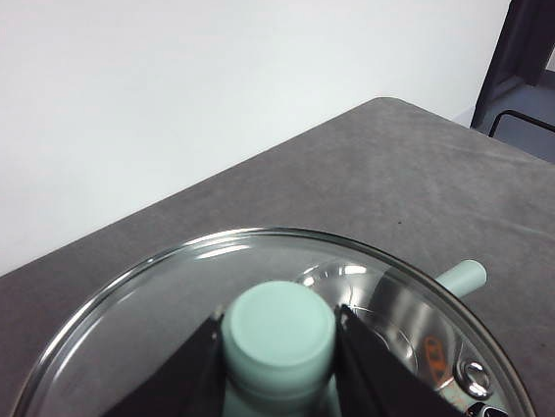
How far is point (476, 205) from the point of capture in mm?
746

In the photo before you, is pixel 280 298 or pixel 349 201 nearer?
pixel 280 298

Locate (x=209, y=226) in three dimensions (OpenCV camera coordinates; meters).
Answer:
(-0.103, 0.027, 0.672)

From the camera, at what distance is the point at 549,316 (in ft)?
1.884

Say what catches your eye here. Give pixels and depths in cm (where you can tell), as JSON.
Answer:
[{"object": "open steamer", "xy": [400, 324], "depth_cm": 15.9}, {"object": "clear glass lid", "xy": [136, 335]}]

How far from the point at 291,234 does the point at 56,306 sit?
0.465 meters

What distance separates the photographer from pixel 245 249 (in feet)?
0.610

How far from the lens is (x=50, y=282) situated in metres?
0.578

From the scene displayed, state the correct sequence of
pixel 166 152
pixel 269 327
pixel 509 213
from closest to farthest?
pixel 269 327, pixel 166 152, pixel 509 213

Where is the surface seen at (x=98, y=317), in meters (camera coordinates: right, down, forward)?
(-0.063, 0.038, 0.157)

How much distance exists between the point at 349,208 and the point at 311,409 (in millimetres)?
624

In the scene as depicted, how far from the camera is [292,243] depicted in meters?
0.189

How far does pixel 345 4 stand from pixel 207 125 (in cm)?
33.7

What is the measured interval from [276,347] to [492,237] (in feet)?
2.203

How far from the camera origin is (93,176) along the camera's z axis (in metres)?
0.612

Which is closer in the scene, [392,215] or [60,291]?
[60,291]

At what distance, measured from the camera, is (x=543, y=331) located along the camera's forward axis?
55.6 centimetres

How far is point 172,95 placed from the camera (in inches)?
25.03
